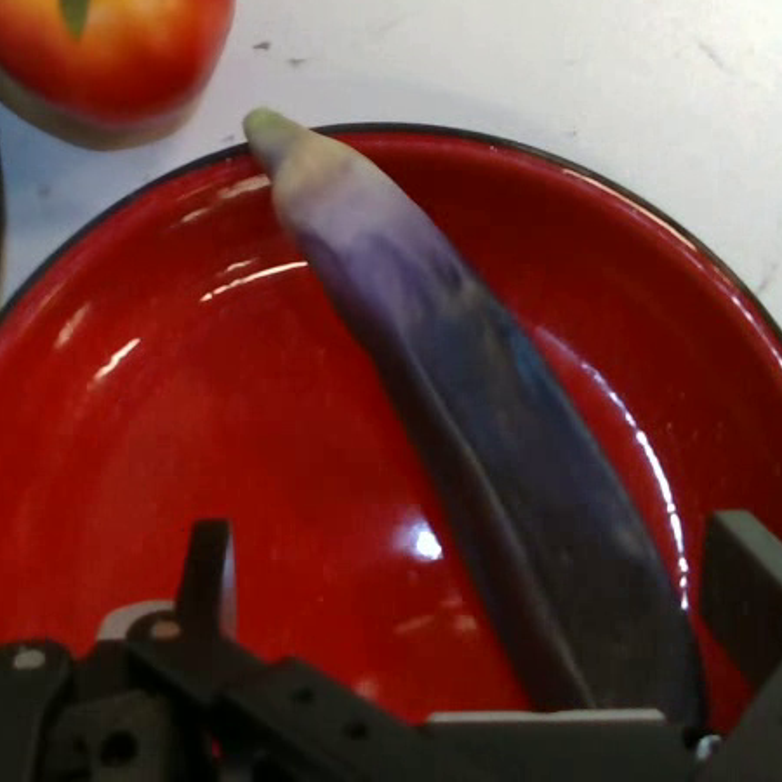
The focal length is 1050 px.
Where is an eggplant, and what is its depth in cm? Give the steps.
Location: (555, 546)
Edges: (418, 449), (555, 377)
Apparent size = √((555 - 418)² + (449 - 377)²) = 155 px
Actual size ≈ 4.1 cm
Depth = focal length × actual size / apparent size = 1050 × 4.1 / 155 = 27.8 cm
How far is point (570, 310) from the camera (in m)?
0.304
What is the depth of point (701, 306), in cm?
28.9
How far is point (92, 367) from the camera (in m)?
0.303
